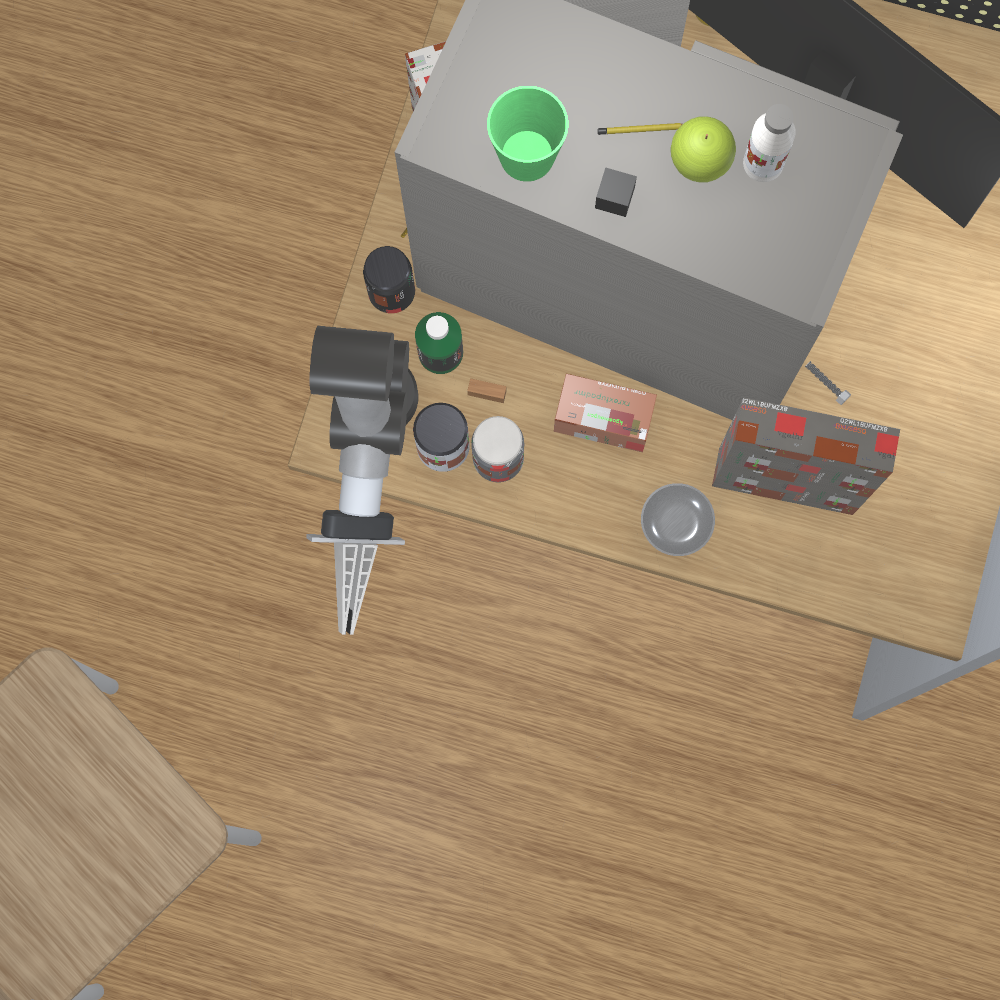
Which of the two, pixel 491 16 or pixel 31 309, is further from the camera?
pixel 31 309

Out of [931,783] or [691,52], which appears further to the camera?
[931,783]

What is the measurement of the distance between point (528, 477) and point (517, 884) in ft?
3.351

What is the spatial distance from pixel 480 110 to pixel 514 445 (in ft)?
1.672

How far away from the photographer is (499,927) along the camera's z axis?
11.161ft

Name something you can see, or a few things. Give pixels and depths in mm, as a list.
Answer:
- box (804, 456): 2406 mm
- block (487, 390): 2685 mm

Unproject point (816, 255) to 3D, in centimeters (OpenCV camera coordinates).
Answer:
(36.3, -28.1, 220.5)

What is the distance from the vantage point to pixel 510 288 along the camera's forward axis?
2543 mm

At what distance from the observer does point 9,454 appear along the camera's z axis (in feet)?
11.726

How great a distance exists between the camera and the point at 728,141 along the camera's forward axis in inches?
85.40

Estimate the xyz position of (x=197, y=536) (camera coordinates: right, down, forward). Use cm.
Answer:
(-55.8, 6.7, 354.2)

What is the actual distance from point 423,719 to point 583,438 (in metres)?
0.951

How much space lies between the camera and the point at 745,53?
2.690 m

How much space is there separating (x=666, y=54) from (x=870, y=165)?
0.891 ft

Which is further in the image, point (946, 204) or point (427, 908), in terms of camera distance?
point (427, 908)

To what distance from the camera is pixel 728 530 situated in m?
2.670

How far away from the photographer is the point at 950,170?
8.302 ft

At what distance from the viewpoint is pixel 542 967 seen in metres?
3.388
